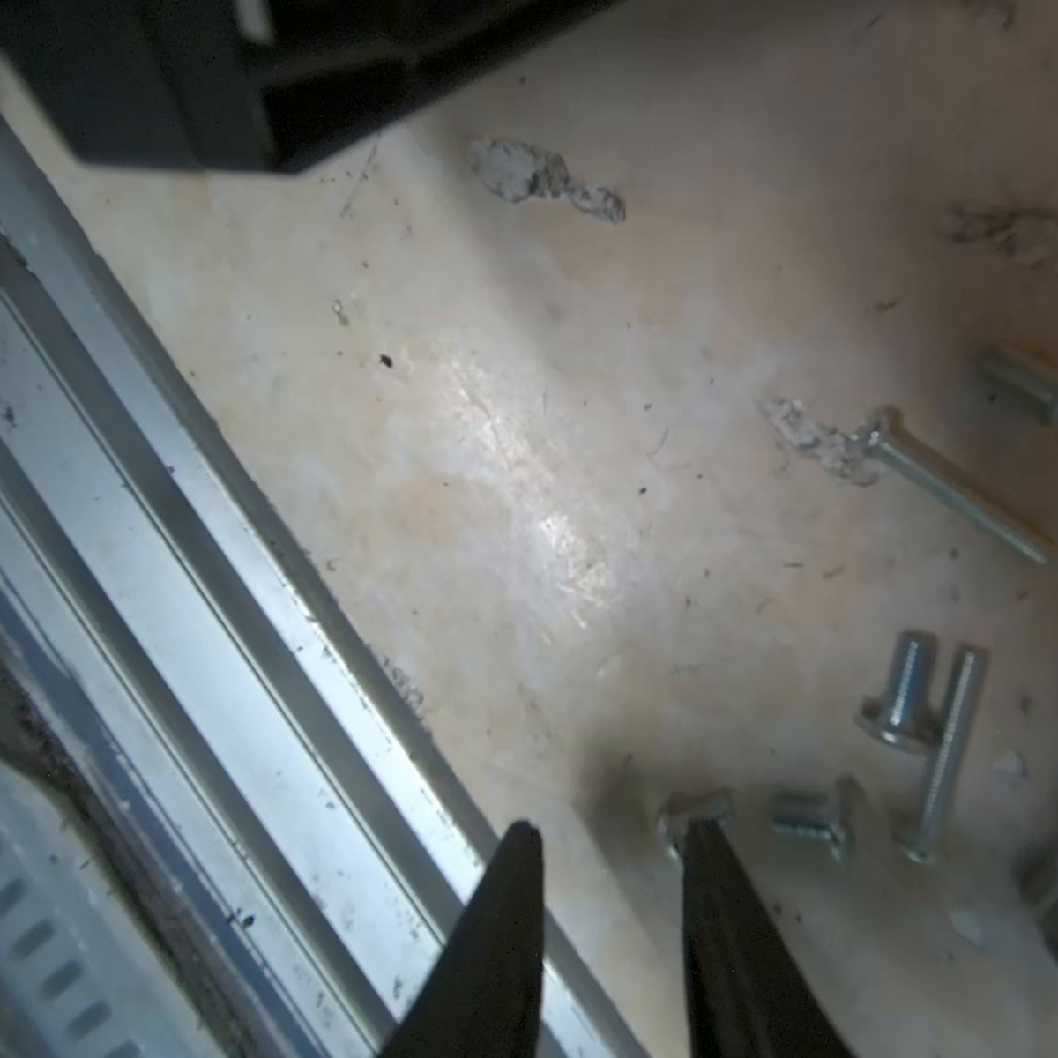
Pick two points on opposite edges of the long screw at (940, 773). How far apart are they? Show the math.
Actual span ~ 3.6 cm
Edges: (914, 860), (978, 649)
Span in pixels = sqrt((978 - 914)**2 + (860 - 649)**2) = 220 px
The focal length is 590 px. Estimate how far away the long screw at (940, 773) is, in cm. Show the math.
Depth = focal length * actual span / span in pixels = 590 * 3.6 / 220 = 9.7 cm
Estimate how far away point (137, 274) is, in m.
0.119
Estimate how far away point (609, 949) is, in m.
0.115
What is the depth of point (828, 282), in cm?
9.2
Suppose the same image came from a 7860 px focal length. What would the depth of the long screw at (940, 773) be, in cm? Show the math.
Depth = focal length * actual span / span in pixels = 7860 * 3.6 / 220 = 128.6 cm
